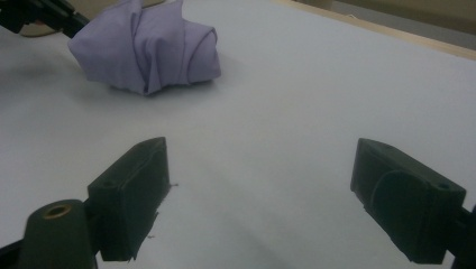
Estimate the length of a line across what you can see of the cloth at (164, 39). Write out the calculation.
Actual size ≈ 12.9 cm
Endpoints: (78, 60), (213, 28)
Size in pixels = √((213 − 78)² + (60 − 28)²) = 139 px
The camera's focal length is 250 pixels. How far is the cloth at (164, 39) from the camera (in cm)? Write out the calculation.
Depth = focal length × actual size ÷ size in pixels = 250 × 12.9 ÷ 139 = 23.2 cm
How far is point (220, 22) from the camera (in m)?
0.394
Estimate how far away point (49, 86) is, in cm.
26.4
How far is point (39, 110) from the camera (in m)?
0.237
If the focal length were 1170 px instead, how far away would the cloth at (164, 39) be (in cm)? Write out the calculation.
Depth = focal length × actual size ÷ size in pixels = 1170 × 12.9 ÷ 139 = 108.6 cm
